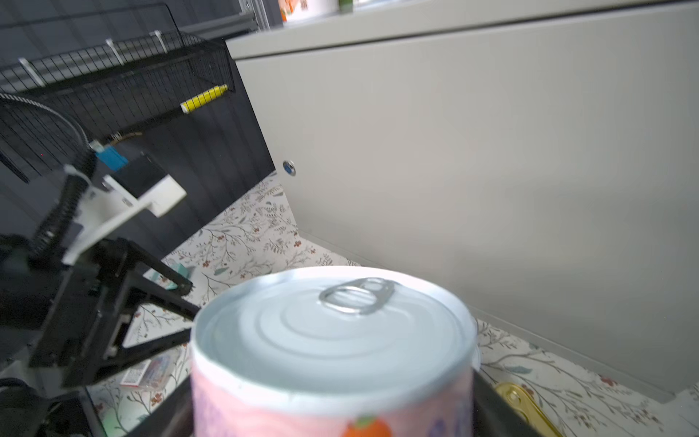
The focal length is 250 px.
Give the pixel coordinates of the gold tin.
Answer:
[523, 406]

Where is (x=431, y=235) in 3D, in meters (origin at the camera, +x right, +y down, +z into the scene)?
(0.121, 0.027, 0.310)

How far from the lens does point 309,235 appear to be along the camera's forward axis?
517mm

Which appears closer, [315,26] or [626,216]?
[626,216]

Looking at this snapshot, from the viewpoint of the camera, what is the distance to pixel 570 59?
155 mm

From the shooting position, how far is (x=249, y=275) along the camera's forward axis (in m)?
0.49

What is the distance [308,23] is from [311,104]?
3.08 inches

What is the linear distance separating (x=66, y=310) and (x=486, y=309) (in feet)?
1.37

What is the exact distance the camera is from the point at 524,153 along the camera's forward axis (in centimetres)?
19.9

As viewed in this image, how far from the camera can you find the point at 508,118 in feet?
0.63

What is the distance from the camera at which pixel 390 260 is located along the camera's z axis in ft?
1.30

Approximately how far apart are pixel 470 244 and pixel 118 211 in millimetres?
345

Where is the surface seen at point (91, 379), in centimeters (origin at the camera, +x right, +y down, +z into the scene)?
(-15.4, 9.8, 15.4)

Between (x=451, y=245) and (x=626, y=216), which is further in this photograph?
(x=451, y=245)

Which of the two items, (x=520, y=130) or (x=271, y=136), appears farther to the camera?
(x=271, y=136)

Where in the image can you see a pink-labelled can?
(332, 341)

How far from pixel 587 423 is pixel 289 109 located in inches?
18.59

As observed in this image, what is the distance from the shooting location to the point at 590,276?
0.22 metres

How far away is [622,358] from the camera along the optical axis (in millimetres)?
251
